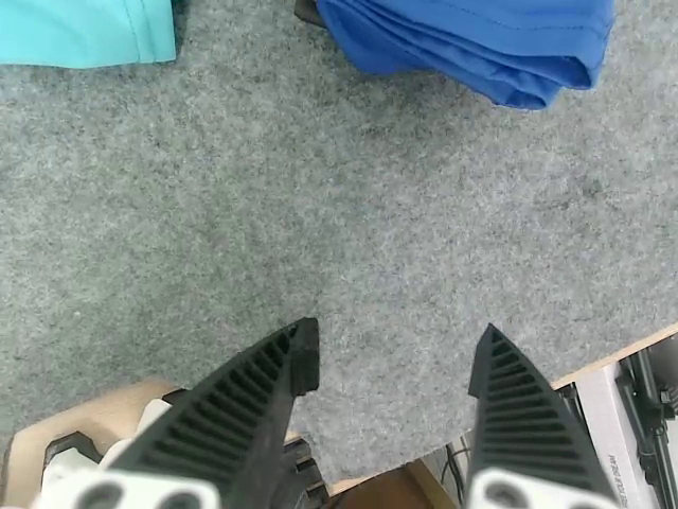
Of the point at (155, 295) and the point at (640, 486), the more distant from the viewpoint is the point at (640, 486).
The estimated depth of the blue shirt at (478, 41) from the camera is 0.194 m.
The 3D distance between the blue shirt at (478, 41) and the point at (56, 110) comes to 0.184 m.
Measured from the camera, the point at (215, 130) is 0.228 m away.
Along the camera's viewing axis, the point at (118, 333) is 0.227 m out.
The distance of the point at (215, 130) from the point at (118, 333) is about 0.106 m.
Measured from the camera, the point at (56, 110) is 0.212 m away.
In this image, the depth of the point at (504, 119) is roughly 0.262 m.
